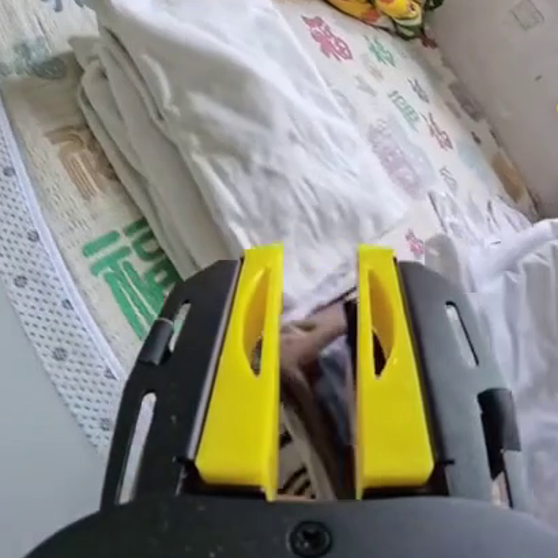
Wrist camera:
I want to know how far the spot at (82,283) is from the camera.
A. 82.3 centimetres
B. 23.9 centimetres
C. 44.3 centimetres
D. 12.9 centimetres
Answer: B
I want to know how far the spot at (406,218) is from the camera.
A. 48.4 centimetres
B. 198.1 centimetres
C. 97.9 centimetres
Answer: A
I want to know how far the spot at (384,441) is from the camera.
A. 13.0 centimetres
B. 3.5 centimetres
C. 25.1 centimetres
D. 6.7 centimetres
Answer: D
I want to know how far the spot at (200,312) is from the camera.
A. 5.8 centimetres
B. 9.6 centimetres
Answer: B
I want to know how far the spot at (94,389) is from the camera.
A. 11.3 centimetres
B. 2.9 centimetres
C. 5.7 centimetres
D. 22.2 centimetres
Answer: D
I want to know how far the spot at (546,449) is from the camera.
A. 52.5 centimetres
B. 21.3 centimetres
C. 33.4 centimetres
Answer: B
